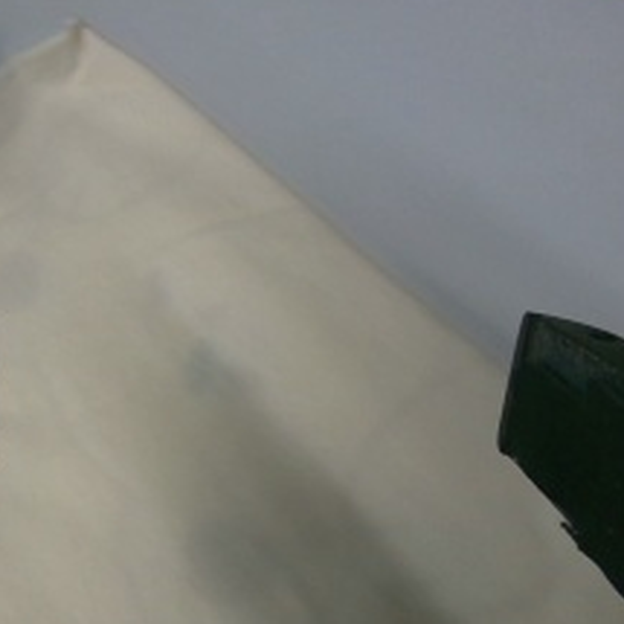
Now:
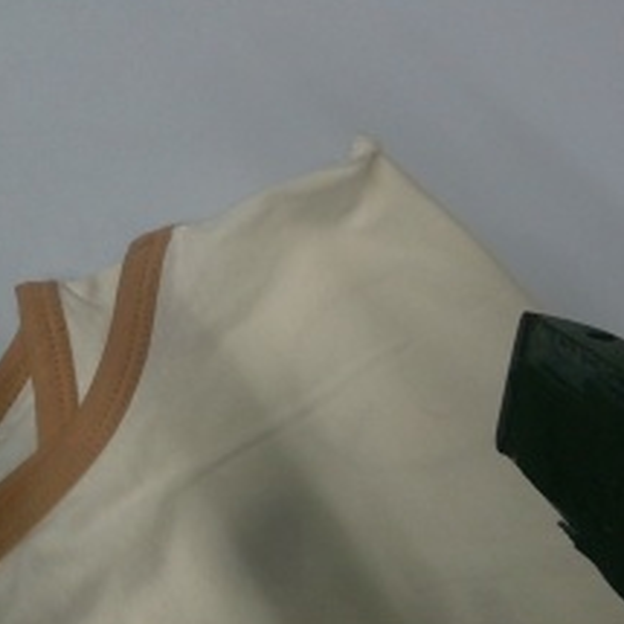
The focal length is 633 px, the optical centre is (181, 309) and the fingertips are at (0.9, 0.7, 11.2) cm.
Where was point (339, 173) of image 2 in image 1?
[57, 39]
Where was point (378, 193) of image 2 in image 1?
[86, 50]
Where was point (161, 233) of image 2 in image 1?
out of view
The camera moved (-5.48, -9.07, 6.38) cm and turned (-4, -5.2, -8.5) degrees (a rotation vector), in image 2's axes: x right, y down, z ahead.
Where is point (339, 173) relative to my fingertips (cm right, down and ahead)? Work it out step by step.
Same point in image 1: (57, 39)
Lens distortion: small
Corrected for the turn = (57, 39) rotated by (4, 5.2, 8.5) degrees = (158, -23)
Shift in y = -23 − 173 = -196 px
Pixels from centre = -23 − 309 = -332 px
Depth = (focal length × move down − pixels from centre × move ahead) ÷ shift = (633 × (-9.07) − (-332) × 6.38) ÷ (-196) = (-5741.31 − (-2118.16)) ÷ (-196) = -3623.15 ÷ (-196) = 18.5 cm
Right of the camera = (x − centre x) × depth ÷ focal length = (339 − 181) × 18.5 ÷ 633 = 4.6 cm
Down from the camera = (y − centre y) × depth ÷ focal length = (173 − 309) × 18.5 ÷ 633 = -4.0 cm
Offset = (right, down, depth) − fingertips = (4.6, -4.0, 18.5) − (0.9, 0.7, 11.2) = (3.7, -4.7, 7.3) cm
Between the fingers? no
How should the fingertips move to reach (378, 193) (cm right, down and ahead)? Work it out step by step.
Same point in image 1: (86, 50)
Lens distortion: small
Corrected for the turn = (86, 50) rotated by (4, 5.2, 8.5) degrees = (185, -8)
Shift in y = -8 − 193 = -201 px
Pixels from centre = -8 − 309 = -317 px
Depth = (focal length × move down − pixels from centre × move ahead) ÷ shift = (633 × (-9.07) − (-317) × 6.38) ÷ (-201) = (-5741.31 − (-2022.46)) ÷ (-201) = -3718.85 ÷ (-201) = 18.5 cm
Right of the camera = (x − centre x) × depth ÷ focal length = (378 − 181) × 18.5 ÷ 633 = 5.8 cm
Down from the camera = (y − centre y) × depth ÷ focal length = (193 − 309) × 18.5 ÷ 633 = -3.4 cm
Offset = (right, down, depth) − fingertips = (5.8, -3.4, 18.5) − (0.9, 0.7, 11.2) = (4.9, -4.1, 7.3) cm
Between the fingers? no
